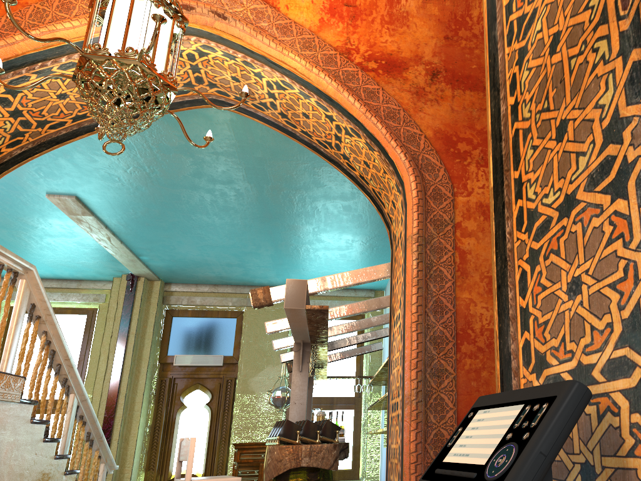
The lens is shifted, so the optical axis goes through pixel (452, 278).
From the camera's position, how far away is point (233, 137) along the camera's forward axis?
19.0 ft

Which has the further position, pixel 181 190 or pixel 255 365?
pixel 255 365

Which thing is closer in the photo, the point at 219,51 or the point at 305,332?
the point at 219,51

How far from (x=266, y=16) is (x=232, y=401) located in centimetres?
843

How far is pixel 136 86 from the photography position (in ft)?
9.00

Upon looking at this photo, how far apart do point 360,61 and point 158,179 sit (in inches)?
148

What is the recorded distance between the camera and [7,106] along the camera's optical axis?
13.4 ft

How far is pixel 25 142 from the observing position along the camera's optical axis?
4.46 m

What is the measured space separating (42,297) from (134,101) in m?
4.25

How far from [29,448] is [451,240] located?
5.17 metres

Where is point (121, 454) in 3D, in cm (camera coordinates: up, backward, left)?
(-316, -961, 585)

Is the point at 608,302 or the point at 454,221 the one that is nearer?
the point at 608,302

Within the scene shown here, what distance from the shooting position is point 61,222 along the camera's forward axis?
7.84m

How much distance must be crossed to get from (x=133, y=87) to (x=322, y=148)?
2.36m

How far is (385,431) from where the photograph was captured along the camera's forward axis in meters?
7.26

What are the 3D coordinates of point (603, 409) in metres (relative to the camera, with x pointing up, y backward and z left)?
(-0.25, -1.02, -0.30)

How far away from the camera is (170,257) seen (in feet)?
30.9

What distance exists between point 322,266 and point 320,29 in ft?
20.4

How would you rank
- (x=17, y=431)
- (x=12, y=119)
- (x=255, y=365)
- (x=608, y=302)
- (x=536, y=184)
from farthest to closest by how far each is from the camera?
(x=255, y=365) → (x=17, y=431) → (x=12, y=119) → (x=536, y=184) → (x=608, y=302)

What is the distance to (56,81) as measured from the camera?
13.6 feet

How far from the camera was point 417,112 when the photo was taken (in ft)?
14.1

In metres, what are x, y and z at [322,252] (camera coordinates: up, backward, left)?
(0.47, -9.34, 2.22)

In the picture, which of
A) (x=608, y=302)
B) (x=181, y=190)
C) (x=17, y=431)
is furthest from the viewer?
(x=181, y=190)
